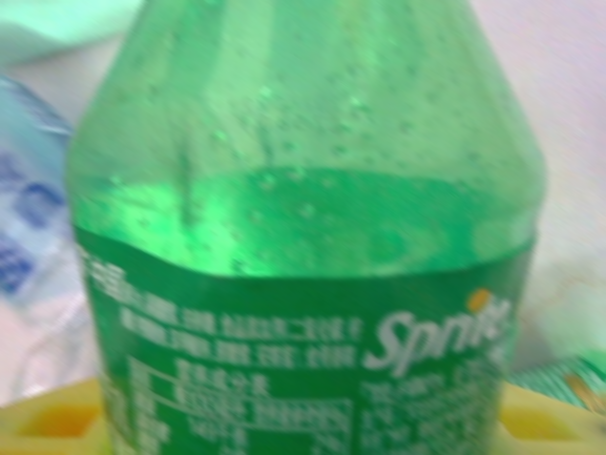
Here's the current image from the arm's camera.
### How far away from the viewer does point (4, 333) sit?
roughly 20.4 cm

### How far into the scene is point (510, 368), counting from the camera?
roughly 17.3 cm

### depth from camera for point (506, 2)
roughly 16.2 cm

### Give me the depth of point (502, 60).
roughly 16.4 cm

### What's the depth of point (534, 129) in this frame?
roughly 16.4 cm

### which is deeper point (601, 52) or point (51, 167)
point (601, 52)

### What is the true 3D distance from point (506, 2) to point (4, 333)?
roughly 27.4 cm

